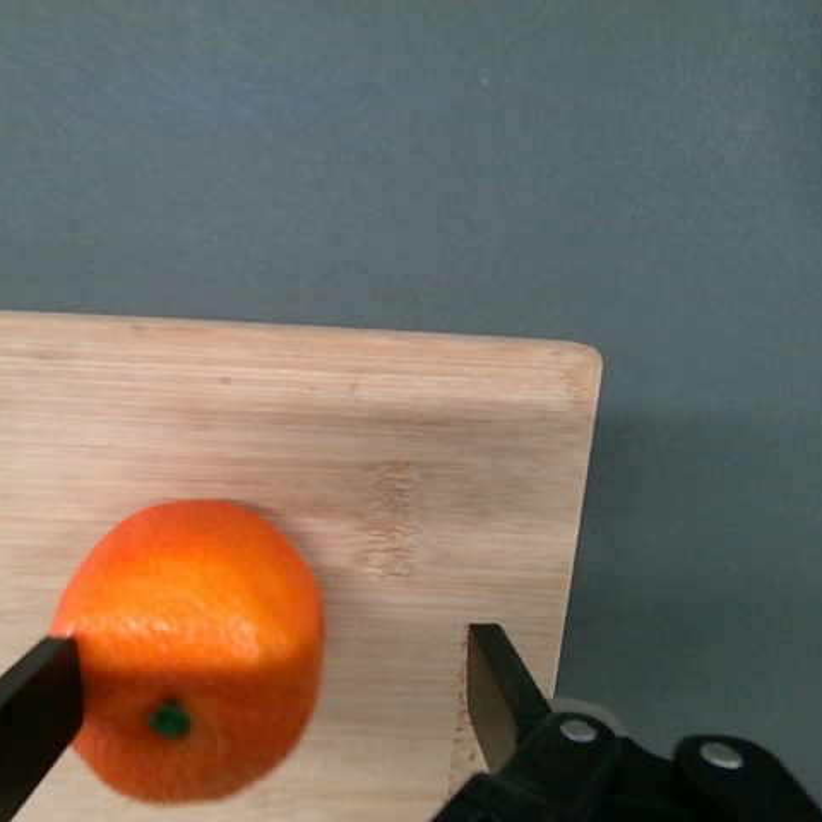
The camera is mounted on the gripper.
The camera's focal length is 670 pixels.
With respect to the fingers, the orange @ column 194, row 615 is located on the left.
